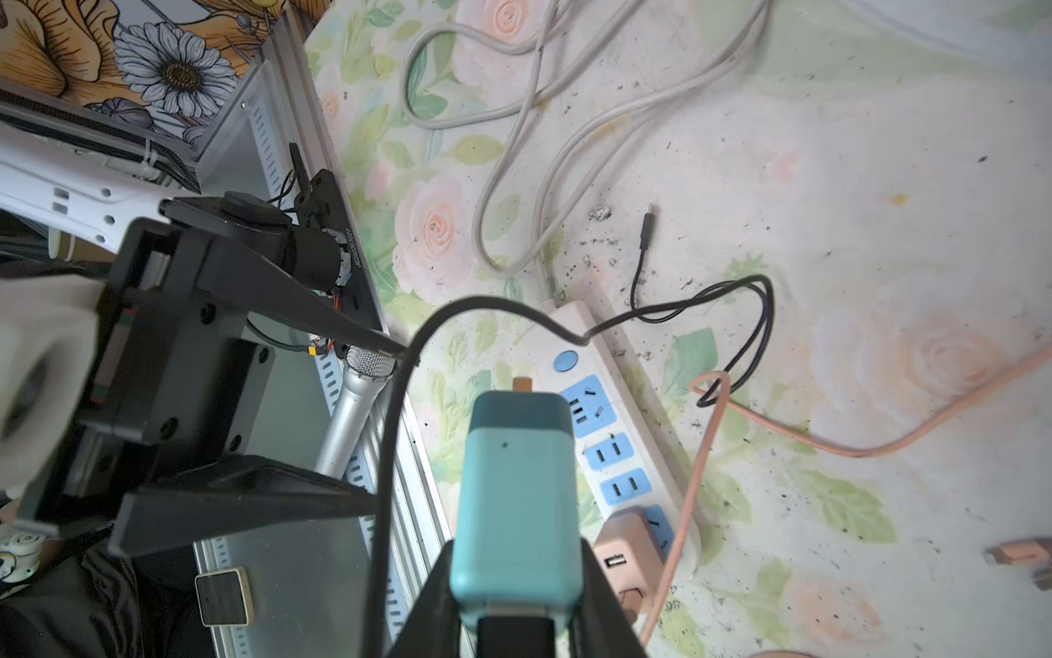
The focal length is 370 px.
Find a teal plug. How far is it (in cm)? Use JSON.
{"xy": [516, 546], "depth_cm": 7.2}
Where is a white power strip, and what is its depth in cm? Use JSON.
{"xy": [622, 464], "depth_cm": 25.4}
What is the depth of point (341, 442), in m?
0.40
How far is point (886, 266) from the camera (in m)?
0.21
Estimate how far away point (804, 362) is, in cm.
22.7
